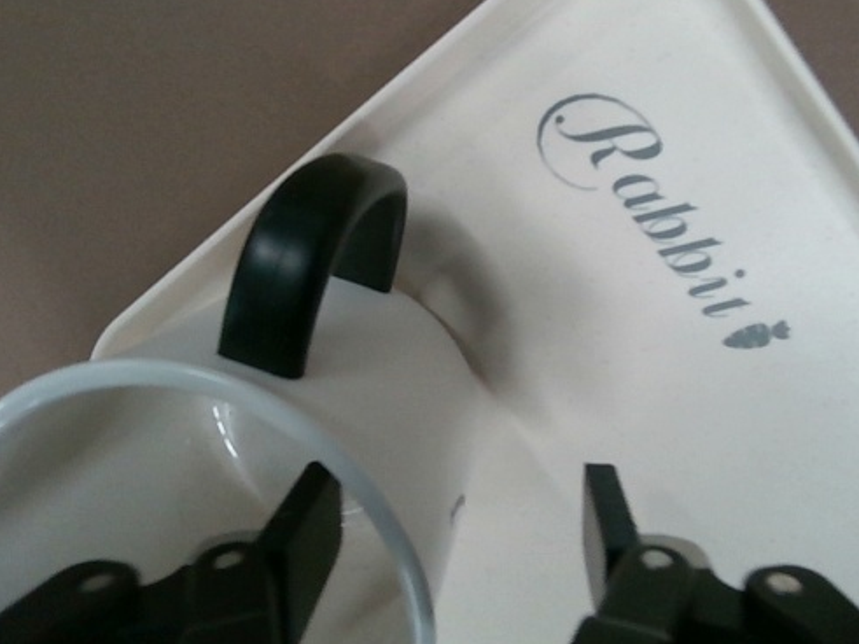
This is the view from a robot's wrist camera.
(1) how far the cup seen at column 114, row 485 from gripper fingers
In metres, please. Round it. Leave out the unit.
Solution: 0.08
